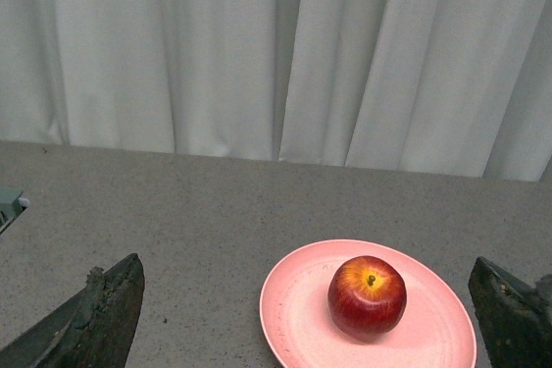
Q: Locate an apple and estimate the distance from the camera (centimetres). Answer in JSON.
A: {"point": [366, 295], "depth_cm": 37.9}
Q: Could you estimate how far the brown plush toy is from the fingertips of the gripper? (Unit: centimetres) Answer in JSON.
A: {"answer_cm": null}
